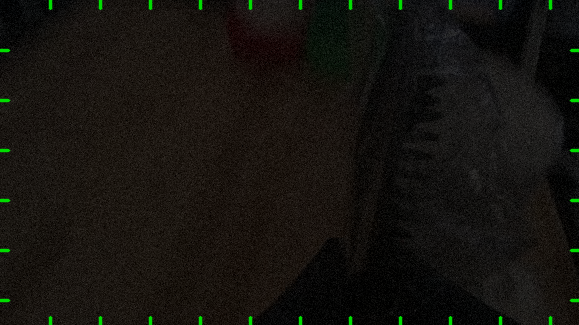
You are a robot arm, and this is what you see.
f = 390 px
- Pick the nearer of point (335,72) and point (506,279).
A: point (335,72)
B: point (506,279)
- B
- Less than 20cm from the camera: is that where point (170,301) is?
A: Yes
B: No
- B
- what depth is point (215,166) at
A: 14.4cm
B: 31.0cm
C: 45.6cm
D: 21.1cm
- C
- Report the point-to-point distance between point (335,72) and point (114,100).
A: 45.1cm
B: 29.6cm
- B
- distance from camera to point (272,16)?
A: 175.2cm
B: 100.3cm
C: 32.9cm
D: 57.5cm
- D
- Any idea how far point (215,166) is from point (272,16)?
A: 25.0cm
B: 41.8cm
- A
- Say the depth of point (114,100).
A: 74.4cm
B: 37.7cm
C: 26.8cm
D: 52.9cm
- D
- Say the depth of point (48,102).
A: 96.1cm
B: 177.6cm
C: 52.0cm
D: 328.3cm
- C
